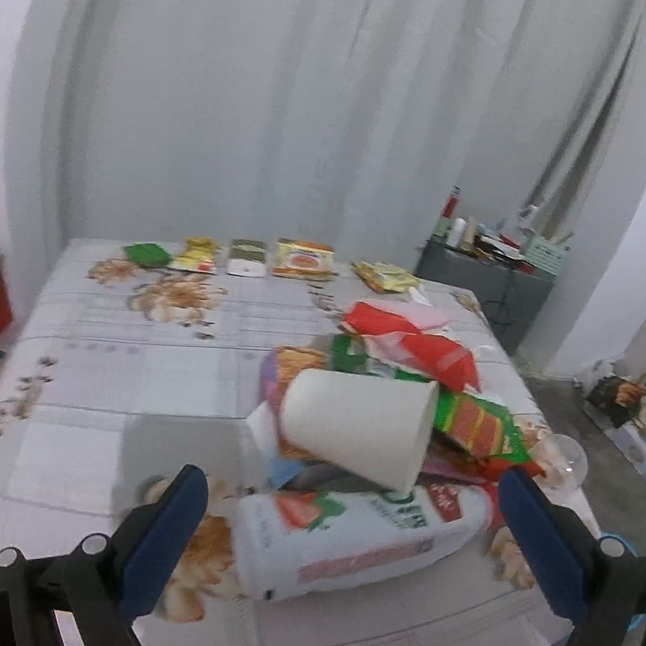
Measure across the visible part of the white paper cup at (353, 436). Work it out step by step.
Actual span ≈ 5.8 cm
Endpoints: (348, 471), (363, 374)
Span in pixels = √((363 - 348)² + (471 - 374)²) = 98 px
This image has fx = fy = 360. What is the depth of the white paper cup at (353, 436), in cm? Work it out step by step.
Distance from the camera = focal length · actual span / span in pixels = 360 · 5.8 / 98 = 21.3 cm
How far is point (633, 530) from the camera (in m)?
0.894
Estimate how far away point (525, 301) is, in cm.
129.0
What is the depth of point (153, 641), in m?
0.145
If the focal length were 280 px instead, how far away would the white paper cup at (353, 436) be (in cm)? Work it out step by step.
Distance from the camera = focal length · actual span / span in pixels = 280 · 5.8 / 98 = 16.6 cm
